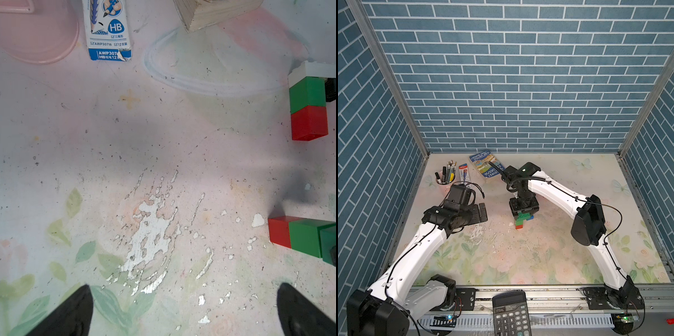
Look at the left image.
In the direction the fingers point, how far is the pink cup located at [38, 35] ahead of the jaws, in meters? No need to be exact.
0.16 meters.
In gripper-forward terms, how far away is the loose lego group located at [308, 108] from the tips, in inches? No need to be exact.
8 inches.
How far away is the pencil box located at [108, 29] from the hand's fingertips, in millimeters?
264 millimeters.
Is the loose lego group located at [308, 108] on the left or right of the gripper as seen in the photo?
Right.
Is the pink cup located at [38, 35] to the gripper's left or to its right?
Left.
